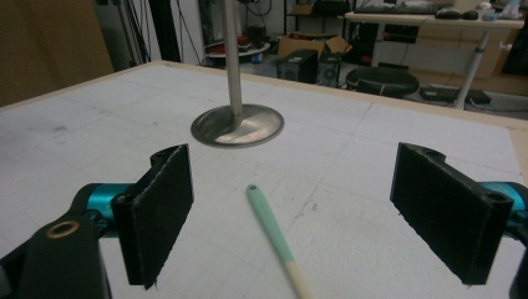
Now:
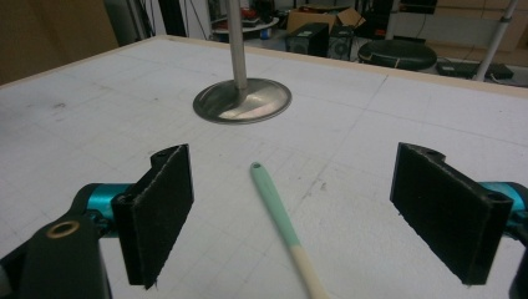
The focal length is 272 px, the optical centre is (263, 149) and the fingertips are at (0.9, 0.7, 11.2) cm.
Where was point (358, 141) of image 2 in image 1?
[346, 164]
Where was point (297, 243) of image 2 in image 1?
[291, 259]
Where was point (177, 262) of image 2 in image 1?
[179, 279]
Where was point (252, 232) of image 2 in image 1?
[249, 250]
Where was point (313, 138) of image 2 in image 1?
[304, 162]
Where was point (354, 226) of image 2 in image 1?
[343, 243]
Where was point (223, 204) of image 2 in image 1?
[221, 224]
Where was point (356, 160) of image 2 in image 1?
[345, 182]
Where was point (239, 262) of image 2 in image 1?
[238, 278]
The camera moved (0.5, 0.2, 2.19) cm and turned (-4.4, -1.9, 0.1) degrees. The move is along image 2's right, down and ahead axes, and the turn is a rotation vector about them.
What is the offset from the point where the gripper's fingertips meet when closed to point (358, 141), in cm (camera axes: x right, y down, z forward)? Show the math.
Match in image 1: (346, 164)
Lens distortion: small
With the camera's turn undone = (346, 164) rotated by (4.4, 1.9, -0.1) degrees = (356, 143)
Shift in x = 356 - 358 = -2 px, too small to triangulate
Depth ≈ 31.2 cm
Right of the camera = (x - centre x) * depth / focal length = (358 - 263) * 31.2 / 272 = 10.9 cm
Down from the camera = (y - centre y) * depth / focal length = (141 - 149) * 31.2 / 272 = -0.9 cm
Offset = (right, down, depth) - fingertips = (10.9, -0.9, 31.2) - (0.9, 0.7, 11.2) = (10.0, -1.6, 20.0) cm
Between the fingers? no
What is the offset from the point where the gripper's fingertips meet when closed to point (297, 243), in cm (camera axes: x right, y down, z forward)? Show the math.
Match in image 1: (291, 259)
Lens distortion: small
With the camera's turn undone = (291, 259) rotated by (4.4, 1.9, -0.1) degrees = (299, 236)
Shift in y = 236 - 243 = -7 px, too small to triangulate
Depth ≈ 21.0 cm
Right of the camera = (x - centre x) * depth / focal length = (297 - 263) * 21.0 / 272 = 2.6 cm
Down from the camera = (y - centre y) * depth / focal length = (243 - 149) * 21.0 / 272 = 7.3 cm
Offset = (right, down, depth) - fingertips = (2.6, 7.3, 21.0) - (0.9, 0.7, 11.2) = (1.7, 6.6, 9.8) cm
Between the fingers? no
